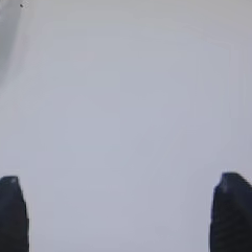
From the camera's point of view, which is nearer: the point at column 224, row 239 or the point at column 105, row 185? The point at column 224, row 239
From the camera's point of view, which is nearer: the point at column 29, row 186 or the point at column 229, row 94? The point at column 29, row 186
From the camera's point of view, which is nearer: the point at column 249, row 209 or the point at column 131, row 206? The point at column 249, row 209
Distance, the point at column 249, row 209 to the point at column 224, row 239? 0.013 meters
